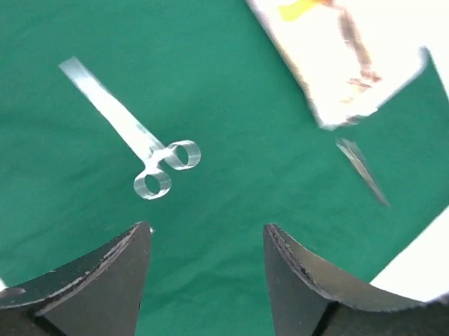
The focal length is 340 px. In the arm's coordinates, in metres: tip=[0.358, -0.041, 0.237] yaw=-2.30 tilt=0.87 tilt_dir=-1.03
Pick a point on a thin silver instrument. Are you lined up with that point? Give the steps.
Thin silver instrument: at (150, 151)
Going straight down, the gripper lands at: (150, 193)
Gap right in the picture ~ 0.000 m
Gap up in the picture ~ 0.045 m
Picture right, in the arm's axes = (cos(yaw), sin(yaw)) = (cos(-2.30), sin(-2.30)) = (-0.666, -0.746)
Picture up, in the arm's axes = (-sin(yaw), cos(yaw)) = (0.746, -0.666)
Move = gap right * picture right + gap up * picture up = 0.000 * (-0.666, -0.746) + 0.045 * (0.746, -0.666) = (0.034, -0.030) m
Goal = tip + move = (0.358, -0.041) + (0.034, -0.030) = (0.392, -0.071) m
Length of the move = sqrt(0.034**2 + (-0.030)**2) = 0.045 m
Lined up (within 0.02 m)? 0.045 >= 0.02, so no
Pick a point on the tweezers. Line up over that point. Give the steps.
Tweezers: at (349, 148)
Going straight down, the gripper lands at: (150, 193)
Gap right in the picture ~ 0.253 m
Gap up in the picture ~ 0.053 m
Picture right, in the arm's axes = (cos(yaw), sin(yaw)) = (cos(-2.30), sin(-2.30)) = (-0.666, -0.746)
Picture up, in the arm's axes = (-sin(yaw), cos(yaw)) = (0.746, -0.666)
Move = gap right * picture right + gap up * picture up = 0.253 * (-0.666, -0.746) + 0.053 * (0.746, -0.666) = (-0.129, -0.224) m
Goal = tip + move = (0.358, -0.041) + (-0.129, -0.224) = (0.229, -0.265) m
Length of the move = sqrt((-0.129)**2 + (-0.224)**2) = 0.258 m
Lined up to begin with (within 0.02 m)? 0.258 >= 0.02, so no
